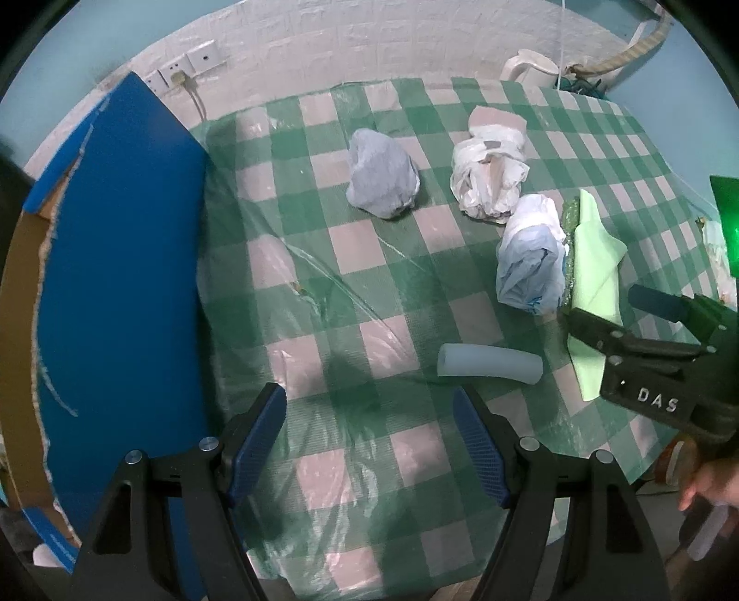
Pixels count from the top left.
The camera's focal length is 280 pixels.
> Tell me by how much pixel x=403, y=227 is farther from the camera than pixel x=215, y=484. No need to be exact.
0.13 metres
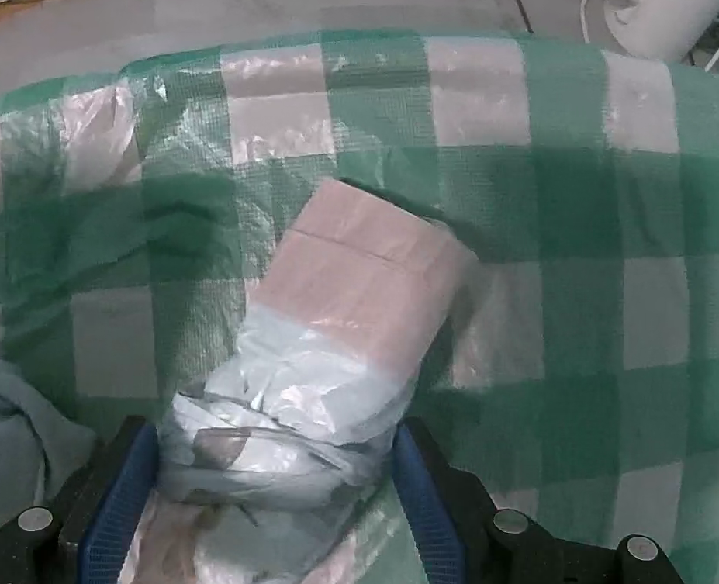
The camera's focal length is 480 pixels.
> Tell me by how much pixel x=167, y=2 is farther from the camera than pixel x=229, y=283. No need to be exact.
0.43 metres
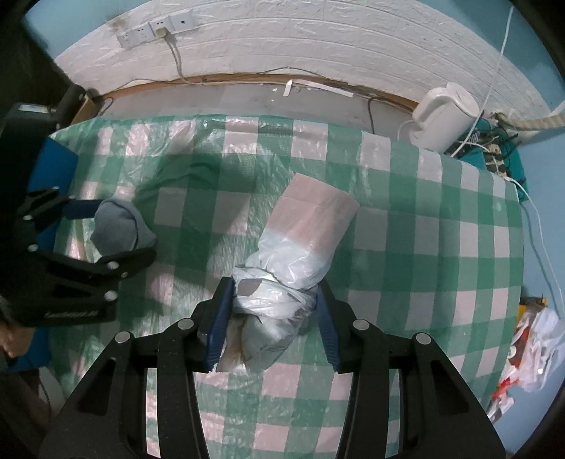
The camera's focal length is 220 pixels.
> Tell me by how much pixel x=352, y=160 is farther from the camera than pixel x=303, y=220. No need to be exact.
0.06 metres
